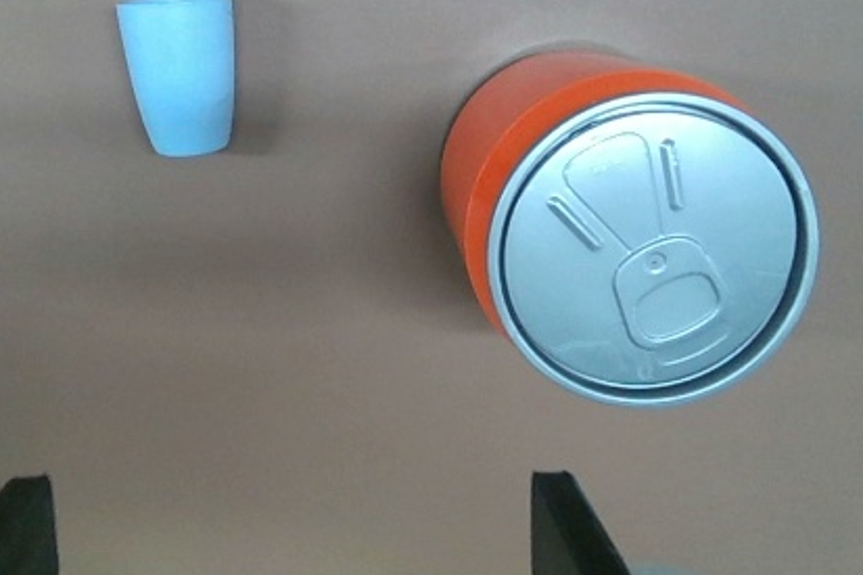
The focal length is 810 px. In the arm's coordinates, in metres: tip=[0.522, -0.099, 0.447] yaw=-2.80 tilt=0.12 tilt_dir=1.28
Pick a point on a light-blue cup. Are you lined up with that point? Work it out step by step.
Light-blue cup: at (178, 36)
Spot straight below the gripper: (370, 143)
Error right in the picture ~ -0.122 m
Error up in the picture ~ 0.081 m
Picture right, in the arm's axes = (cos(yaw), sin(yaw)) = (cos(-2.80), sin(-2.80)) = (-0.942, -0.335)
Picture up, in the arm's axes = (-sin(yaw), cos(yaw)) = (0.335, -0.942)
Move = error right * picture right + error up * picture up = -0.122 * (-0.942, -0.335) + 0.081 * (0.335, -0.942) = (0.142, -0.035) m
New position = tip + move = (0.522, -0.099) + (0.142, -0.035) = (0.664, -0.134) m
Distance to move = sqrt(0.142**2 + (-0.035)**2) = 0.146 m
Lined up (within 0.02 m)? 0.146 >= 0.02, so no
